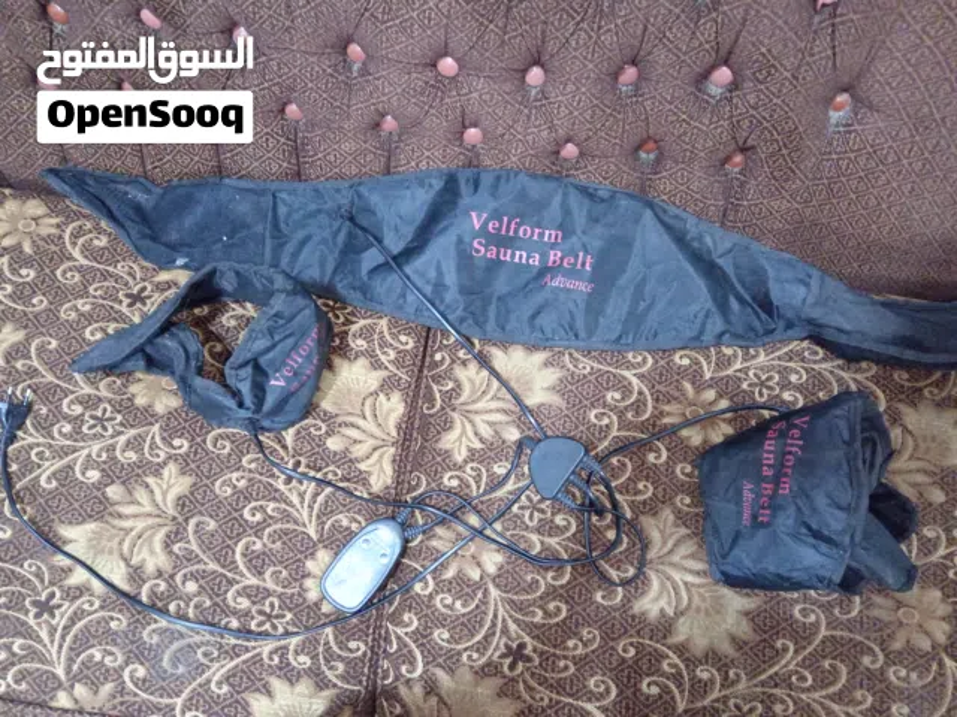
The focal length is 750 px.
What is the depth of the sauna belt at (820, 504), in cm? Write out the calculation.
Edges: (702, 508), (915, 509)
Actual size ≈ 22.0 cm
Size in pixels = sqrt((915 - 702)^2 + (509 - 508)^2) = 213 px
Depth = focal length * actual size / size in pixels = 750 * 22.0 / 213 = 77.5 cm
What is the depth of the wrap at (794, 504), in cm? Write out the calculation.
Edges: (701, 502), (912, 504)
Actual size ≈ 21.8 cm
Size in pixels = sqrt((912 - 701)^2 + (504 - 502)^2) = 211 px
Depth = focal length * actual size / size in pixels = 750 * 21.8 / 211 = 77.5 cm
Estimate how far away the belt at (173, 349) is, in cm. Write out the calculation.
Edges: (73, 360), (325, 360)
Actual size ≈ 27.2 cm
Size in pixels = 325 - 73 = 252 px
Depth = focal length * actual size / size in pixels = 750 * 27.2 / 252 = 81.0 cm
